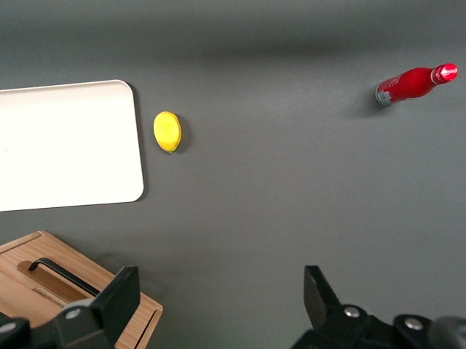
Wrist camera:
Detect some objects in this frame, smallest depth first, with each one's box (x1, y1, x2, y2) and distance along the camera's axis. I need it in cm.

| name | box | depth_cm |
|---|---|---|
| red bottle | [376, 63, 457, 105] | 47.4 |
| wooden box | [0, 231, 163, 349] | 50.4 |
| yellow lemon | [154, 111, 181, 153] | 59.5 |
| white tray | [0, 80, 143, 211] | 62.9 |

